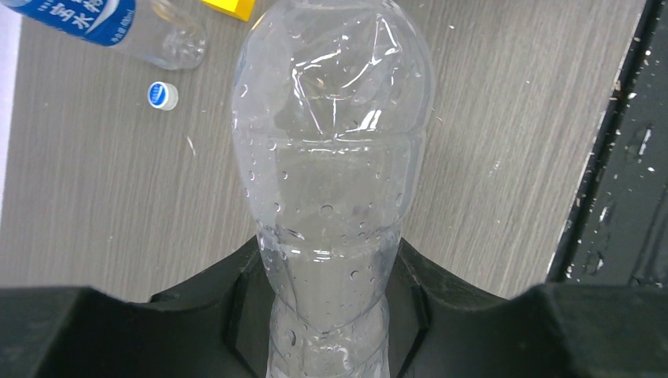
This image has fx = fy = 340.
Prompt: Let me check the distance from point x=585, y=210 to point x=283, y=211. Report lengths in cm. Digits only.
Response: 26.4

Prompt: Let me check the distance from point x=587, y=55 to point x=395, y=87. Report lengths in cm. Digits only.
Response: 24.4

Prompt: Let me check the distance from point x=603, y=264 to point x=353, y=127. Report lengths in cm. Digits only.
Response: 26.8

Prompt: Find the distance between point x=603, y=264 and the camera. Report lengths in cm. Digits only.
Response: 26.0

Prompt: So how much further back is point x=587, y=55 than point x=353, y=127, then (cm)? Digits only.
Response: 15.5

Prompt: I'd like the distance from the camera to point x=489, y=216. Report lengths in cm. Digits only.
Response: 28.6

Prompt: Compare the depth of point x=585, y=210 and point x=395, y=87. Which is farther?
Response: point x=585, y=210

